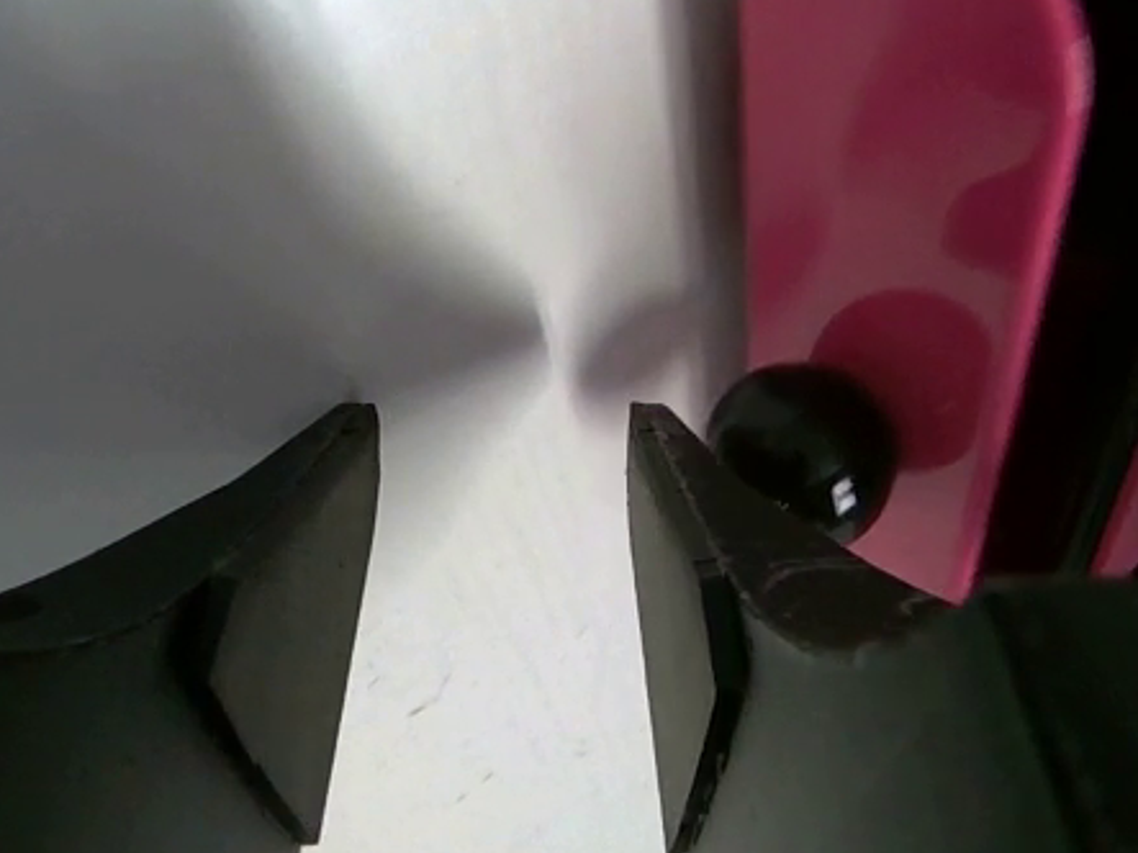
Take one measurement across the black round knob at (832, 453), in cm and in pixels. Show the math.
Real span ≈ 2.7 cm
Edges: (730, 388), (890, 490)
Span in the image = √((890 − 730)² + (490 − 388)²) = 190 px
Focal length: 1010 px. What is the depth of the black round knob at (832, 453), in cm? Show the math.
Distance from the camera = focal length × real span / span in the image = 1010 × 2.7 / 190 = 14.4 cm
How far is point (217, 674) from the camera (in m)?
0.081
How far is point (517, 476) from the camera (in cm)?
18.0
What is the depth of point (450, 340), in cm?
15.4
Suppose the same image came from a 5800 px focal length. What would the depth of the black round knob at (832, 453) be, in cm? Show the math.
Distance from the camera = focal length × real span / span in the image = 5800 × 2.7 / 190 = 82.4 cm
